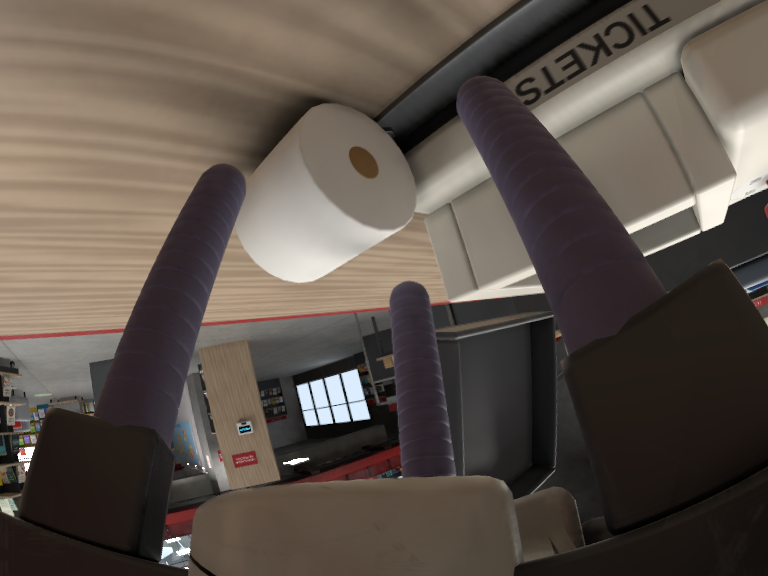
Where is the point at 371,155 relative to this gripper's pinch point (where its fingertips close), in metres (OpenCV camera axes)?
(0.000, -0.020, 0.018)

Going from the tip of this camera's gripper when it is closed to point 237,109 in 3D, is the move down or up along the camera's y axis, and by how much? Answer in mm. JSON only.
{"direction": "up", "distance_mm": 37}

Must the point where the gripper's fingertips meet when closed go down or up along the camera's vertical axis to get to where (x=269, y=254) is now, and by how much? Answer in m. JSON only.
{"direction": "down", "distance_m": 0.019}

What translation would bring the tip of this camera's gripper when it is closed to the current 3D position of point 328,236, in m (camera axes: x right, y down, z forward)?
(-0.015, 0.014, 0.008)

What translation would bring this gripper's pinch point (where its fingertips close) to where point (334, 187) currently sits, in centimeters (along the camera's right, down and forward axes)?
(-1.2, -0.1, -0.3)

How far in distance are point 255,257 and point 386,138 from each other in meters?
0.077

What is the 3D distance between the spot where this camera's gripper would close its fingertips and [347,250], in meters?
0.027

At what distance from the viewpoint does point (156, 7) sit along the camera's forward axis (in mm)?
82

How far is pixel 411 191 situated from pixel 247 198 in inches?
2.73

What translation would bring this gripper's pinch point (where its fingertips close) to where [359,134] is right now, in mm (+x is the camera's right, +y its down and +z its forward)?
(-5, -29, 18)

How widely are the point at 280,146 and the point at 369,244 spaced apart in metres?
0.052

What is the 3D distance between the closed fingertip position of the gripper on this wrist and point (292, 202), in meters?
0.028

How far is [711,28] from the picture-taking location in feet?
0.263

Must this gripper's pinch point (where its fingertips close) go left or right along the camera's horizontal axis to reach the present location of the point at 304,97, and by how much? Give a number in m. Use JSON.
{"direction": "left", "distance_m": 0.027}

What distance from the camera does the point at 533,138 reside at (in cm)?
7.1

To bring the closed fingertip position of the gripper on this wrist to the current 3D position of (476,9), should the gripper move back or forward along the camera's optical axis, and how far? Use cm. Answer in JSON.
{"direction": "back", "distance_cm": 2.1}

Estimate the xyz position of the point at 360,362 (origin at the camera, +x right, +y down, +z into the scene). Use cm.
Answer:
(-78.9, 250.0, 1323.2)

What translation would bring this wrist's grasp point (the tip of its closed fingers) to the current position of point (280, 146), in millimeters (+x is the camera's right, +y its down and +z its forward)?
(-35, -21, 5)

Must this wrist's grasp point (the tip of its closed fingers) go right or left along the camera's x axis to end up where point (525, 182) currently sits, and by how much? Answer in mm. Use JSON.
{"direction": "right", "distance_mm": 30}

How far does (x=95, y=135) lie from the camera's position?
12.0cm
